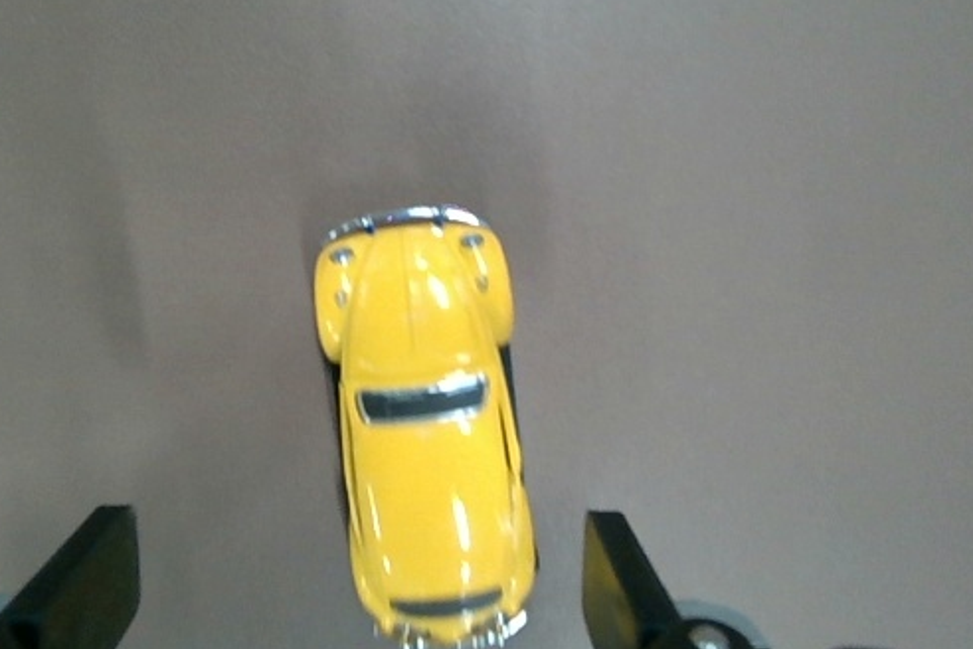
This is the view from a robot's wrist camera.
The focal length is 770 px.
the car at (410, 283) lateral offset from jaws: Right 9 millimetres
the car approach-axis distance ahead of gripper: 15 millimetres
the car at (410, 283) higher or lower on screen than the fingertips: Higher
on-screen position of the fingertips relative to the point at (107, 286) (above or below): Below
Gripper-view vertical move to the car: Up
